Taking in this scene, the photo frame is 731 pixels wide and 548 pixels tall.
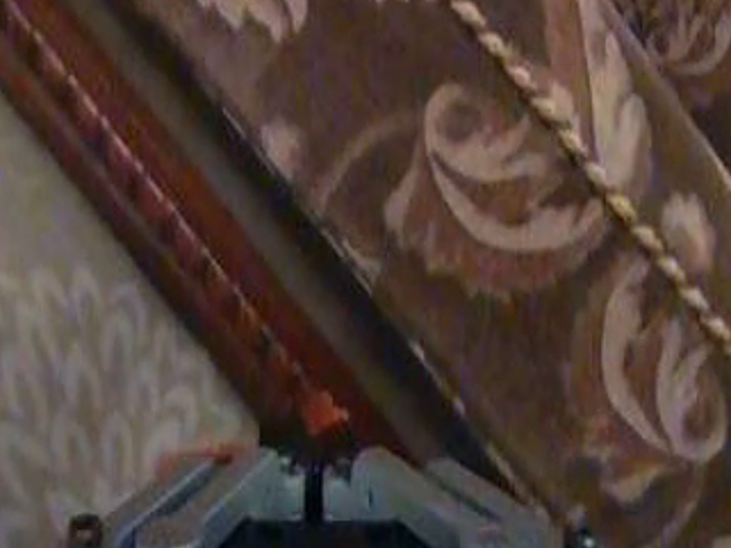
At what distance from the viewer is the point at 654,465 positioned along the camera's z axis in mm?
576

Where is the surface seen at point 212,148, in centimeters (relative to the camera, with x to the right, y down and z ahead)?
(-13.3, -8.1, 62.6)

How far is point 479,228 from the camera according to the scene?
1.725ft

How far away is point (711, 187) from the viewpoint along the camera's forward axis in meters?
0.574

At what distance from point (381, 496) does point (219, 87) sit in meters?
0.386

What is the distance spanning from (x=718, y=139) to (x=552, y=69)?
691mm

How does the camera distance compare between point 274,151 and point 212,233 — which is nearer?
point 274,151

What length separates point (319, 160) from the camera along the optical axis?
1.683ft

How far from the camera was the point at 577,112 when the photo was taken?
1.683ft

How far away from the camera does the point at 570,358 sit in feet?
1.815

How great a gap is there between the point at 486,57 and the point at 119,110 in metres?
0.318

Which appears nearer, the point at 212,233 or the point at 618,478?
the point at 618,478

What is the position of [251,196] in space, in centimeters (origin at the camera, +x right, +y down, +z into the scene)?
(-10.1, -5.1, 63.9)

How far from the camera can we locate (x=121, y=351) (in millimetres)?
711

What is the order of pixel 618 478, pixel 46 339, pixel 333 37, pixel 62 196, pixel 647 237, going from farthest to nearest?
pixel 62 196, pixel 46 339, pixel 618 478, pixel 647 237, pixel 333 37

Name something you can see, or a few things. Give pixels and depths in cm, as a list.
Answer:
- sofa (488,137): 50.6 cm

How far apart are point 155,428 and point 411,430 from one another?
0.243m

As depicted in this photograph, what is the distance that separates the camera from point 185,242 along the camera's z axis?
65.6cm
